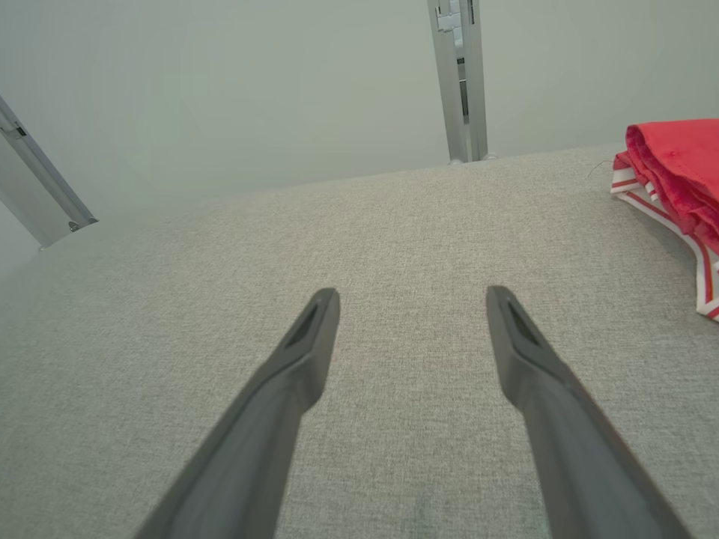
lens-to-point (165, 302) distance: 33.9 cm.
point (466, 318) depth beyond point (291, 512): 4.8 cm.
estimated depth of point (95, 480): 22.7 cm.
